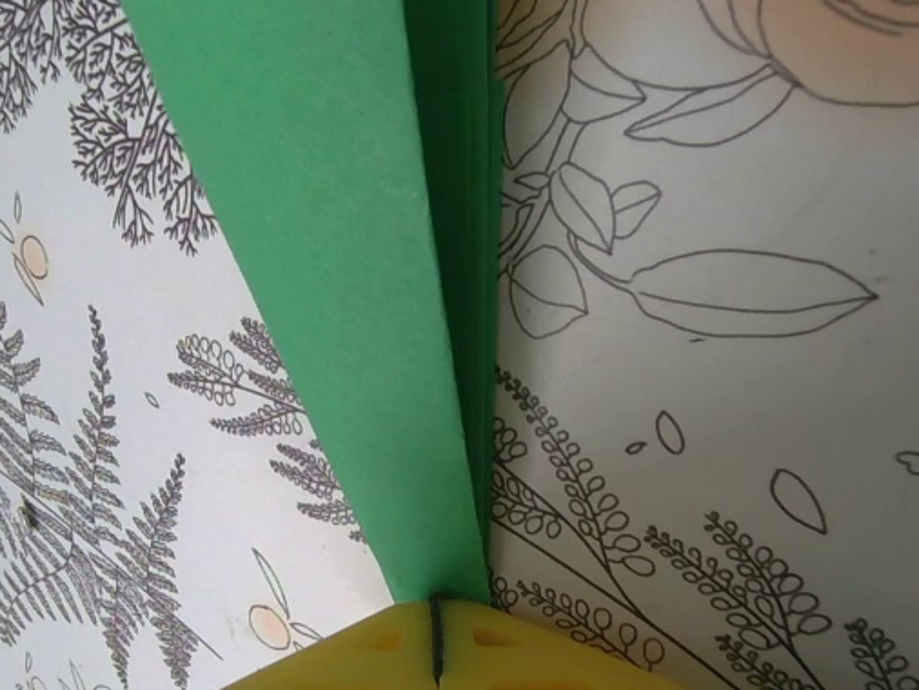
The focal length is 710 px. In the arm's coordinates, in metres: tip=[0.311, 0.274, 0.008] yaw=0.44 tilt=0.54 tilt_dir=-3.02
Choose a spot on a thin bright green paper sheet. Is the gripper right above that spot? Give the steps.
Thin bright green paper sheet: at (269, 31)
Spot straight below the gripper: (444, 630)
Gap right in the picture ≈ -0.015 m
Gap up in the picture ≈ 0.073 m
Picture right, in the arm's axes = (cos(yaw), sin(yaw)) = (cos(0.44), sin(0.44)) = (0.905, 0.426)
Picture up, in the arm's axes = (-sin(yaw), cos(yaw)) = (-0.426, 0.905)
Move = gap right × picture right + gap up × picture up = -0.015 × (0.905, 0.426) + 0.073 × (-0.426, 0.905) = (-0.045, 0.060) m
Target = tip + move = (0.311, 0.274) + (-0.045, 0.060) = (0.266, 0.334) m
Distance to move = √((-0.045)² + 0.060²) = 0.075 m
Lined up (within 0.02 m)? 0.075 ≥ 0.02, so no
